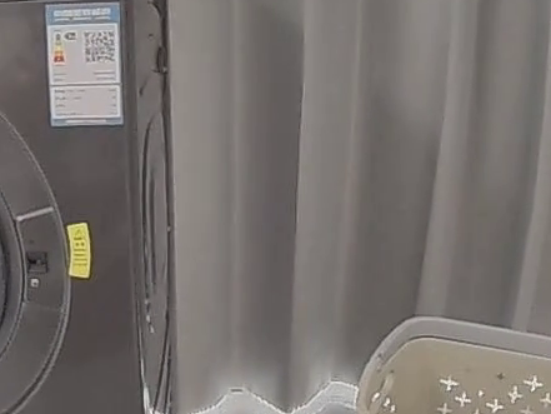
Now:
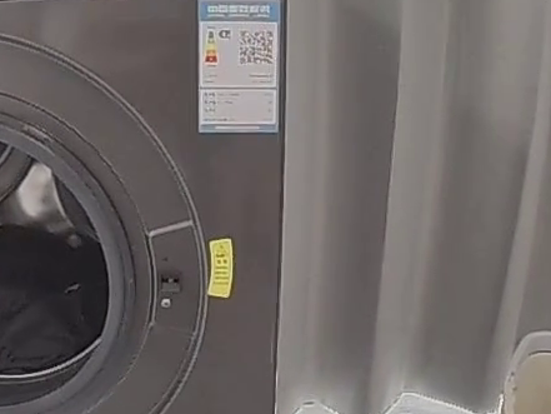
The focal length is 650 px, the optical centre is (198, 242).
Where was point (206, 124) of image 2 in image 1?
[58, 118]
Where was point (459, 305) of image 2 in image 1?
[379, 295]
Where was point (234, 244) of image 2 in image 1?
[89, 228]
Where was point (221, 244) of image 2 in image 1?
[78, 228]
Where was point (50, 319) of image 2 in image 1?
out of view
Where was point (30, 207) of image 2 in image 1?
out of view
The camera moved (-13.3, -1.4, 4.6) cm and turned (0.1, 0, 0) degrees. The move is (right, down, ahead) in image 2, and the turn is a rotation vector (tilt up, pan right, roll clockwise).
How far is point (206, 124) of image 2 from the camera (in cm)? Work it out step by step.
Match in image 1: (58, 118)
Lens distortion: small
Corrected for the turn = (58, 118) rotated by (-0.1, 0, 0) degrees = (58, 119)
Shift in x = 58 - 206 = -148 px
Pixels from centre = 58 - 198 = -140 px
Depth = (focal length * move right - pixels from centre * move ahead) / shift = (650 * (-13.3) - (-140) * 4.6) / (-148) = (-8645 - (-644)) / (-148) = -8001 / (-148) = 54.1 cm
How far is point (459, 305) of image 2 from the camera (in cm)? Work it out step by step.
Match in image 1: (379, 295)
Lens distortion: too large to triangulate
Depth by eye ≈ 109.6 cm
